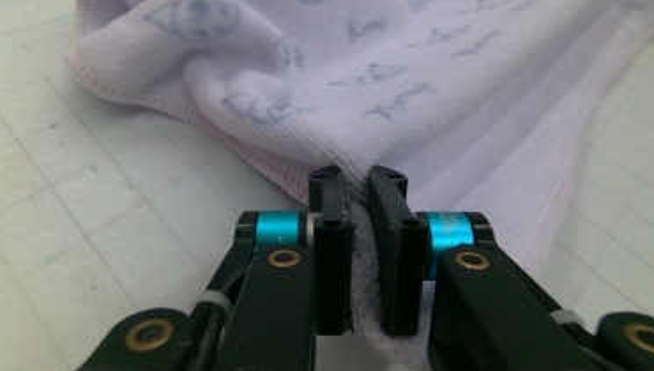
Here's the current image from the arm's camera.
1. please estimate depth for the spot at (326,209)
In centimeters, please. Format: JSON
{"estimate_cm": 8.3}
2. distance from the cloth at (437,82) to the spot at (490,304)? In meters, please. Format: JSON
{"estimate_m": 0.104}
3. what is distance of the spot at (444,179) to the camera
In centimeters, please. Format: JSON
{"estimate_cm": 13.6}
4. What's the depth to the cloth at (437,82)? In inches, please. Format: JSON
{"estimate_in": 5.7}
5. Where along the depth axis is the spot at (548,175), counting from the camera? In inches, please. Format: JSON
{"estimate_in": 6.0}
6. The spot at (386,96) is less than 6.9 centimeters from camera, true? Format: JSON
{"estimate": false}
